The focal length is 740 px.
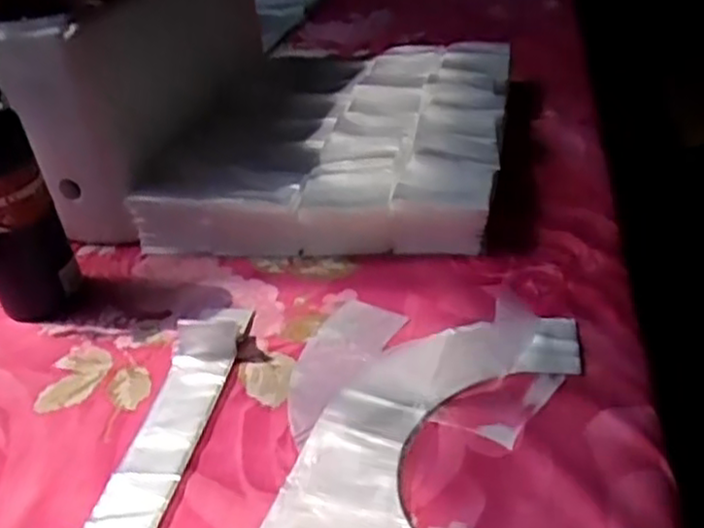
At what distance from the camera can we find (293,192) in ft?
2.239

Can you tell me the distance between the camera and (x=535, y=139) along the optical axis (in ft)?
2.730

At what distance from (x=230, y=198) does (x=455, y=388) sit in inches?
11.24

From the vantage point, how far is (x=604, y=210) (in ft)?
2.375

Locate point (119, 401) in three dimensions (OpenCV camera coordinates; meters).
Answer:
(-0.178, 0.105, 0.570)

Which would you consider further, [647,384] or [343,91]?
[343,91]

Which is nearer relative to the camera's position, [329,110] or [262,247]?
[262,247]

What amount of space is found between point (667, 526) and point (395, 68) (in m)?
0.608

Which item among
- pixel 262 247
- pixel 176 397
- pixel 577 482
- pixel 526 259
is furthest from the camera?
pixel 262 247

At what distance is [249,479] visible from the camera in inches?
19.24

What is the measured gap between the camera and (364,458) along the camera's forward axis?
1.594 feet

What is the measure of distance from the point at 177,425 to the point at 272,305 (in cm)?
14.5

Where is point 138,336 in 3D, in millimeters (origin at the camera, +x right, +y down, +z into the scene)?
(-181, 61, 629)

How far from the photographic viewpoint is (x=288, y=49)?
1199 millimetres

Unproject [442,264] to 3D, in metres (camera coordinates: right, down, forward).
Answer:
(0.080, 0.000, 0.656)

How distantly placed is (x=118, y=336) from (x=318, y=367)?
0.607 feet

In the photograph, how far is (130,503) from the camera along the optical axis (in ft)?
1.559

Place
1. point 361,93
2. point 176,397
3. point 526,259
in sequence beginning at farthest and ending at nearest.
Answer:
point 361,93, point 526,259, point 176,397

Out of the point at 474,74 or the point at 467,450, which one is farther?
the point at 474,74

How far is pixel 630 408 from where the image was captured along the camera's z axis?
0.495 meters

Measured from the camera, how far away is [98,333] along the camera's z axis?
637 mm

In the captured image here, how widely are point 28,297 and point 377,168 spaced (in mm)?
334

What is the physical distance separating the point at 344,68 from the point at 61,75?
362 millimetres
